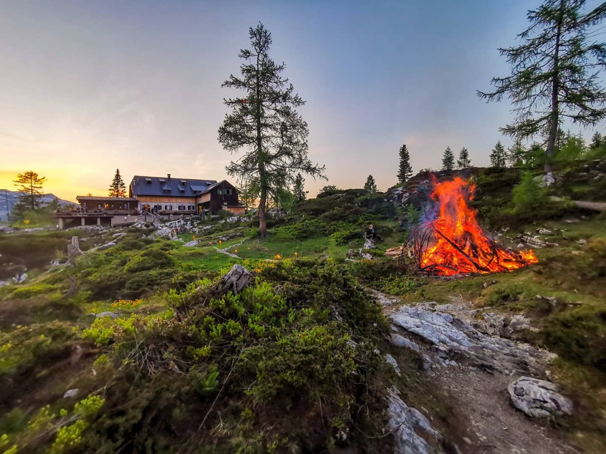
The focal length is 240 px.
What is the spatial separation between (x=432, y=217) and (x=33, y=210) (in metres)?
66.8

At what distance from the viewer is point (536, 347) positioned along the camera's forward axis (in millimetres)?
6180

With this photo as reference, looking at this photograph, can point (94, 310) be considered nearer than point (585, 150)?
Yes

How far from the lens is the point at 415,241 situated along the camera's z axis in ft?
46.6

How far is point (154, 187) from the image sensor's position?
184ft

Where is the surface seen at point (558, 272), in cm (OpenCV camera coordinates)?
(861, 154, 823)

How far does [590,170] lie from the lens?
1531cm

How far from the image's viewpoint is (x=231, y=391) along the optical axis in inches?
127

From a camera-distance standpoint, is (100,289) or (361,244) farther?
(361,244)

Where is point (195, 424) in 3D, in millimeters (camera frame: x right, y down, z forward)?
(-1238, 2276, 2805)

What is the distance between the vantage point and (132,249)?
815 inches

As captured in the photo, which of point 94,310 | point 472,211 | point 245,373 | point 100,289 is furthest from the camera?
point 472,211

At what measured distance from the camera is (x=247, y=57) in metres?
25.2

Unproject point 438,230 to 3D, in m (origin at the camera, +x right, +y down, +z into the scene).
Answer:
(7.58, 0.18, 13.66)

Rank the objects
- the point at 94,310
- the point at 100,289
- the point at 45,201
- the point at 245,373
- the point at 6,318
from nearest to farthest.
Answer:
the point at 245,373 → the point at 6,318 → the point at 94,310 → the point at 100,289 → the point at 45,201

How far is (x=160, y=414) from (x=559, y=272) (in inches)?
457

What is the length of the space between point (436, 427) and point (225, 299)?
4.04 metres

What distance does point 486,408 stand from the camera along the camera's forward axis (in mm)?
4461

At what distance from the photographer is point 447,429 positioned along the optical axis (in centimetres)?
389

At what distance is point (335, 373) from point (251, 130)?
25.9 metres

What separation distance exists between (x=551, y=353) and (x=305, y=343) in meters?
6.35

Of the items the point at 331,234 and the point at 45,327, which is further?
the point at 331,234

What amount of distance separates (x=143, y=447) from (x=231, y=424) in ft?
2.82
